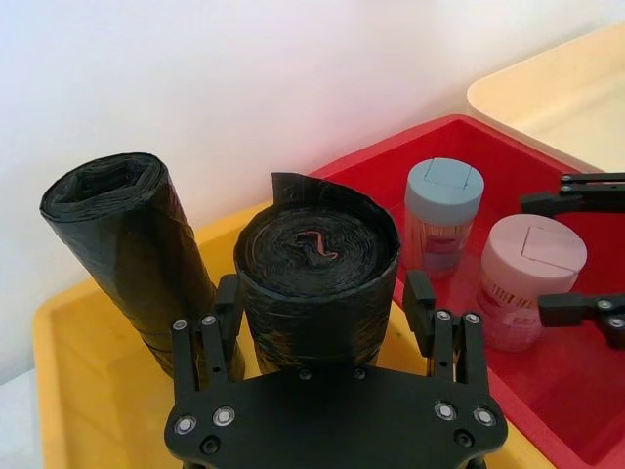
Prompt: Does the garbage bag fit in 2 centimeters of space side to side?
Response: no

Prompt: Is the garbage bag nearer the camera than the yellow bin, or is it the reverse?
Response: the garbage bag

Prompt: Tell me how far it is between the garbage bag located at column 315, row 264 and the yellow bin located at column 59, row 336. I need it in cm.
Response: ~19.0 centimeters

